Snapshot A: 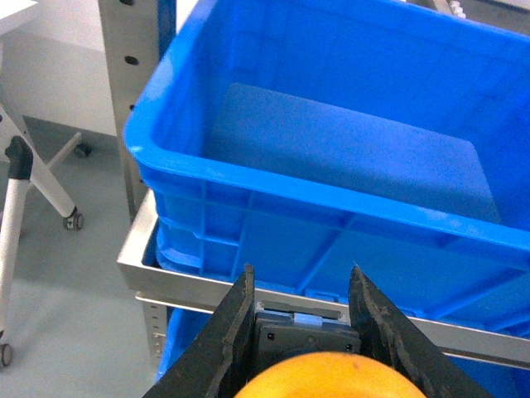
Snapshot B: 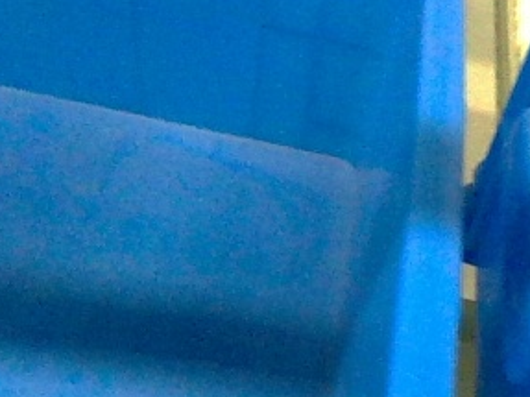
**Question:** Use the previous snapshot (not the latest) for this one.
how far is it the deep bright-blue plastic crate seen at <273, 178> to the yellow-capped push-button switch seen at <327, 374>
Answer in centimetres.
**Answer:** 14 centimetres

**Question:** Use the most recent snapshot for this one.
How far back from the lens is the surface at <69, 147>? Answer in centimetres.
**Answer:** 43 centimetres

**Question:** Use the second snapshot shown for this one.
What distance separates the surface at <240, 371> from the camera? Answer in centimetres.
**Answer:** 34 centimetres

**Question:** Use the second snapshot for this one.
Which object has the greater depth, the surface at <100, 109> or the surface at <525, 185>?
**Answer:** The surface at <100, 109>

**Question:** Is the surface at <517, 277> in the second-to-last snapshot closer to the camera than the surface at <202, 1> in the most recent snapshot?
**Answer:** Yes

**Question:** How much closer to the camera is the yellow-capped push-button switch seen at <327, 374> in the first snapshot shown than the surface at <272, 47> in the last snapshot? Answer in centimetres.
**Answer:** 33 centimetres

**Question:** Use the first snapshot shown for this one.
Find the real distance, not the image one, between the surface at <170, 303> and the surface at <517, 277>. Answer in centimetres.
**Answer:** 31 centimetres

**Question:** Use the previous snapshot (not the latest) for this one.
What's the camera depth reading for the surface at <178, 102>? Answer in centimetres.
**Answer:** 24 centimetres

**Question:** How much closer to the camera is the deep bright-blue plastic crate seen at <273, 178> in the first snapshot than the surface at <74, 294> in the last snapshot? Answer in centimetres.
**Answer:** 18 centimetres

